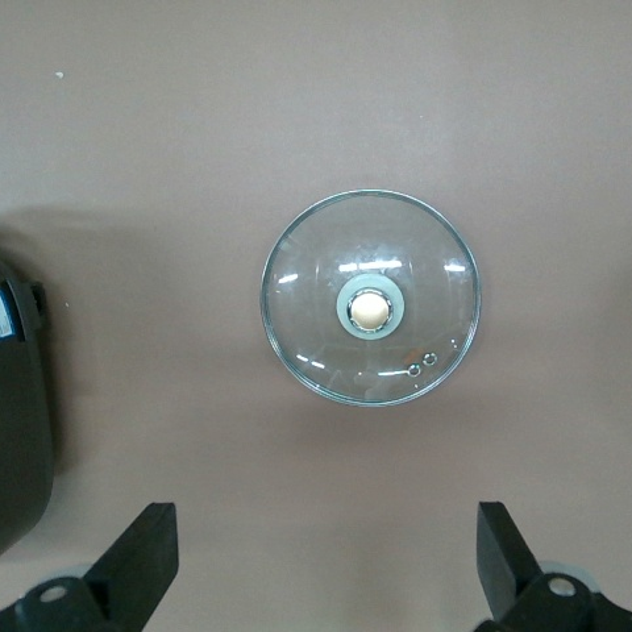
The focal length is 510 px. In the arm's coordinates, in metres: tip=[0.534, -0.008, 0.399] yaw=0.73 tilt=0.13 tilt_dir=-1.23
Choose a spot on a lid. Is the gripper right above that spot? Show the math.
Lid: at (370, 295)
Where the gripper would land: (368, 310)
Offset right in the image ≈ 0.003 m
Offset up in the image ≈ 0.014 m
Image right, in the arm's axes = (cos(yaw), sin(yaw)) = (cos(0.73), sin(0.73)) = (0.745, 0.667)
Image up, in the arm's axes = (-sin(yaw), cos(yaw)) = (-0.667, 0.745)
Move = offset right * image right + offset up * image up = 0.003 * (0.745, 0.667) + 0.014 * (-0.667, 0.745) = (-0.007, 0.012) m
Target = tip + move = (0.534, -0.008) + (-0.007, 0.012) = (0.527, 0.004) m
Length of the move = sqrt((-0.007)^2 + 0.012^2) = 0.014 m
Lined up (within 0.02 m)? 0.014 < 0.02, so yes
